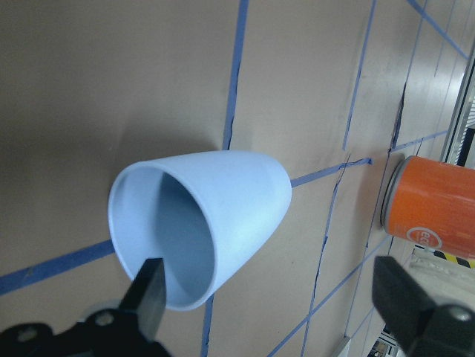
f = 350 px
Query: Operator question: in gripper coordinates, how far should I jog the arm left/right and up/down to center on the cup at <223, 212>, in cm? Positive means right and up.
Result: -2.1, 2.0
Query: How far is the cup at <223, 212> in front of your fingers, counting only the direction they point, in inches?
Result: 0.4
